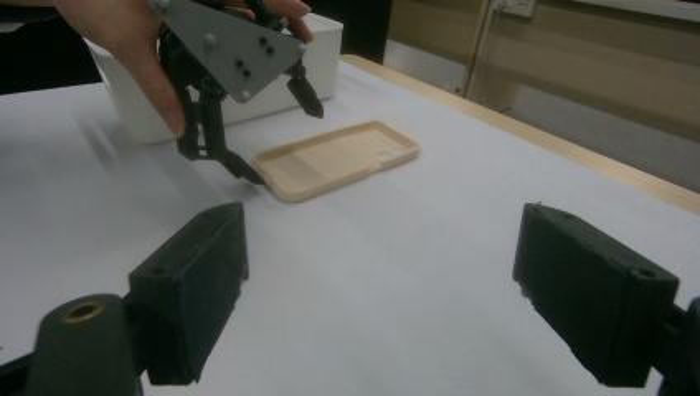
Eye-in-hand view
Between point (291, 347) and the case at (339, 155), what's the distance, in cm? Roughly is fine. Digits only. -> 22
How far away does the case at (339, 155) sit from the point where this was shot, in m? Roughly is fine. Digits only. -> 0.38
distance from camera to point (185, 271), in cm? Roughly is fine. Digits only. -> 6
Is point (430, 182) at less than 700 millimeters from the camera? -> Yes
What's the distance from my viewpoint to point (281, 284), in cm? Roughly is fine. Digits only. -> 25
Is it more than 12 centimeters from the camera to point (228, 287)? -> No
